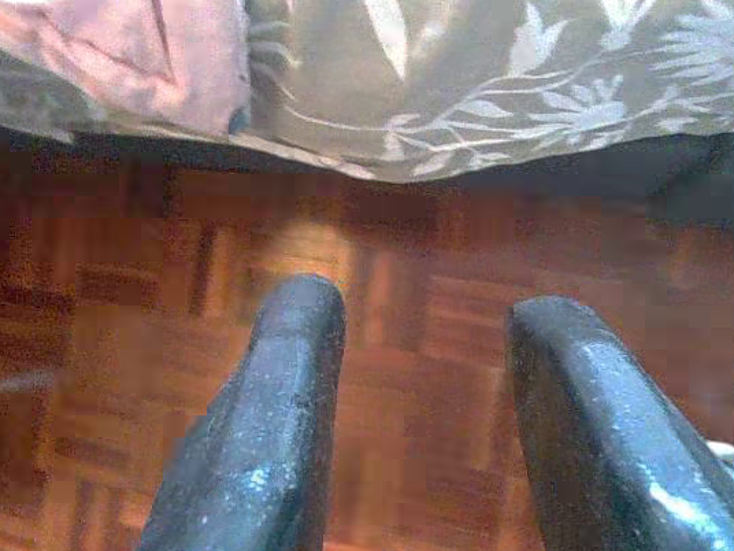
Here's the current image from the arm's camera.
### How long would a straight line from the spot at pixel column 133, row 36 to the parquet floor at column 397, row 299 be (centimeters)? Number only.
45.9

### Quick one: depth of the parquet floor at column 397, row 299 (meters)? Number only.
0.726

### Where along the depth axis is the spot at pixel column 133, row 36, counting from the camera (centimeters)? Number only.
34.5

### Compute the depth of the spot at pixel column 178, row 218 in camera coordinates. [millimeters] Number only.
821

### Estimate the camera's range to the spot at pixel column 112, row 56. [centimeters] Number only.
35.9

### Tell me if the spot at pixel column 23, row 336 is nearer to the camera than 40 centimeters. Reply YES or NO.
NO

